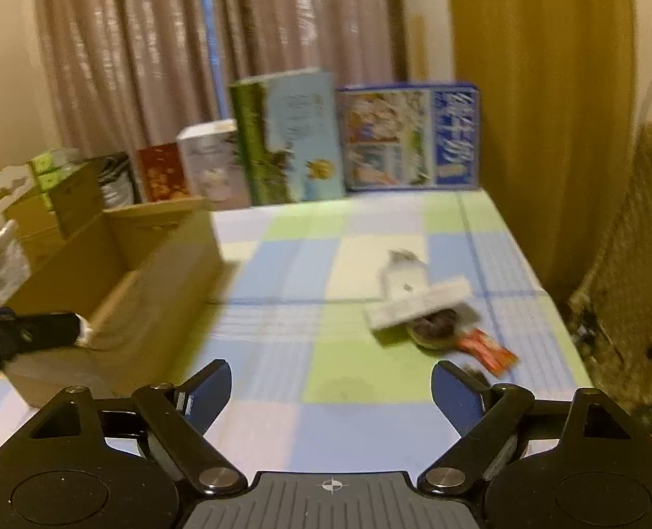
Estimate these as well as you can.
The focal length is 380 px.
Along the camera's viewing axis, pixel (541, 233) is 927mm out.
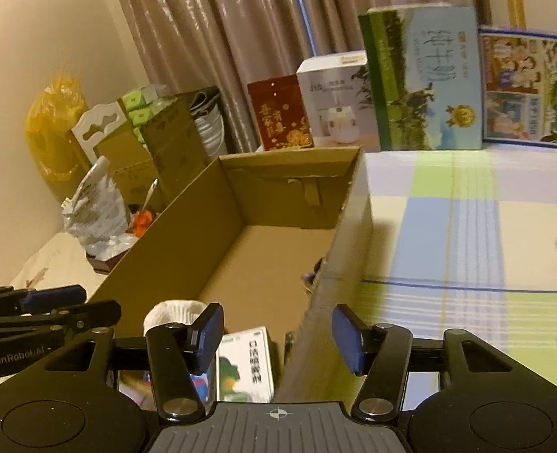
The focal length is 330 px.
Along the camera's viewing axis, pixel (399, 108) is 552mm out.
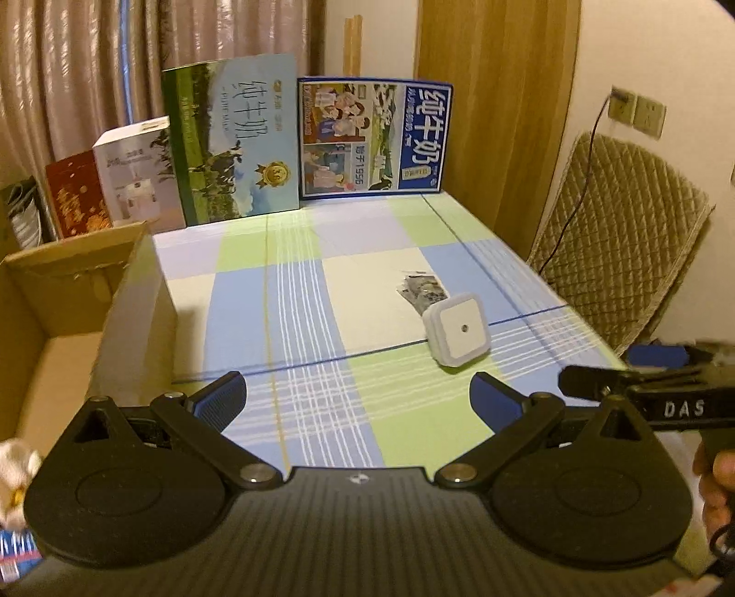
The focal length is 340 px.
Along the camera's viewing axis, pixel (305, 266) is 455mm out.
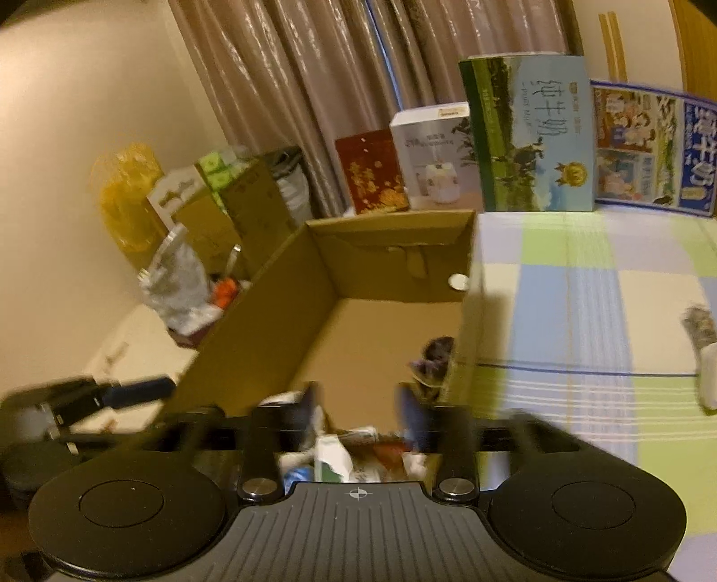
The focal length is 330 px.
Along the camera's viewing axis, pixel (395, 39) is 1024mm out.
